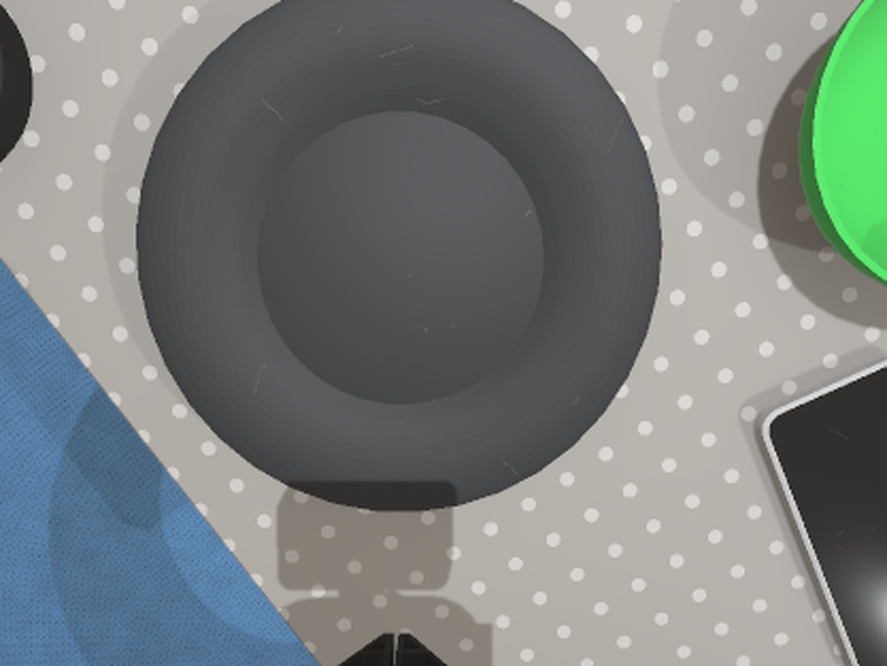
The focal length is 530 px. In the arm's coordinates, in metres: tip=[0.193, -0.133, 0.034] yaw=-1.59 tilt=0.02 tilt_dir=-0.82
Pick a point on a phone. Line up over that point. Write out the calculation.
Phone: at (875, 515)
Spot straight below the gripper: (406, 501)
Offset right in the picture ≈ 0.225 m
Offset up in the picture ≈ -0.015 m
Picture right, in the arm's axes = (cos(yaw), sin(yaw)) = (cos(-1.59), sin(-1.59)) = (-0.019, -1.000)
Picture up, in the arm's axes = (-sin(yaw), cos(yaw)) = (1.000, -0.019)
Move = offset right × picture right + offset up × picture up = 0.225 × (-0.019, -1.000) + (-0.015) × (1.000, -0.019) = (-0.019, -0.225) m
Target = tip + move = (0.193, -0.133) + (-0.019, -0.225) = (0.174, -0.358) m
Length of the move = √((-0.019)² + (-0.225)²) = 0.226 m
Lined up already (within 0.02 m)? 0.226 ≥ 0.02, so no
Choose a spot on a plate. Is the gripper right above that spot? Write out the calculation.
Plate: at (398, 243)
Spot straight below the gripper: (406, 501)
Offset right in the picture ≈ 0.000 m
Offset up in the picture ≈ 0.118 m
Picture right, in the arm's axes = (cos(yaw), sin(yaw)) = (cos(-1.59), sin(-1.59)) = (-0.019, -1.000)
Picture up, in the arm's axes = (-sin(yaw), cos(yaw)) = (1.000, -0.019)
Move = offset right × picture right + offset up × picture up = 0.000 × (-0.019, -1.000) + 0.118 × (1.000, -0.019) = (0.118, -0.002) m
Target = tip + move = (0.193, -0.133) + (0.118, -0.002) = (0.311, -0.135) m
Length of the move = √(0.118² + (-0.002)²) = 0.118 m
Lined up (within 0.02 m)? 0.118 ≥ 0.02, so no
